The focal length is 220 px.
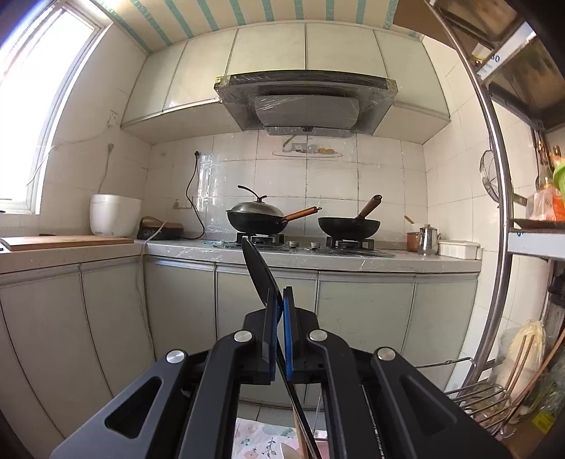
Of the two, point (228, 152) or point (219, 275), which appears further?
point (228, 152)

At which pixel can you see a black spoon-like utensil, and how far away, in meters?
(260, 271), 0.121 meters

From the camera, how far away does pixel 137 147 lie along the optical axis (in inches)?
50.74

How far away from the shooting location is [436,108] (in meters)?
0.801

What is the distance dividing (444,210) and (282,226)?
96.0 cm

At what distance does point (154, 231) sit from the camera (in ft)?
3.389

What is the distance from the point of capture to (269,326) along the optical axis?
0.282ft

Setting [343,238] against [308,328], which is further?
[343,238]

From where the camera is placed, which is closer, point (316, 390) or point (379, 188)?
point (316, 390)

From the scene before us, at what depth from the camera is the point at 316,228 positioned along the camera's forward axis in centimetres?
132.2

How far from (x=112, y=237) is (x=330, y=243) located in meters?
1.086

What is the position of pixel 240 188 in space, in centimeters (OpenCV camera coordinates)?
(-25.7, -33.1, 136.0)

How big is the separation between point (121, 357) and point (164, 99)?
4.659ft

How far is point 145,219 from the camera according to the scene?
1.070 m

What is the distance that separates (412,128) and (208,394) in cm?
147.6

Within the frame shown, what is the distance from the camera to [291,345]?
0.075m

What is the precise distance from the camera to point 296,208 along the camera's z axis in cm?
133.4

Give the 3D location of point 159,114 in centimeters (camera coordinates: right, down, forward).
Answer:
(-73.3, -76.0, 101.1)
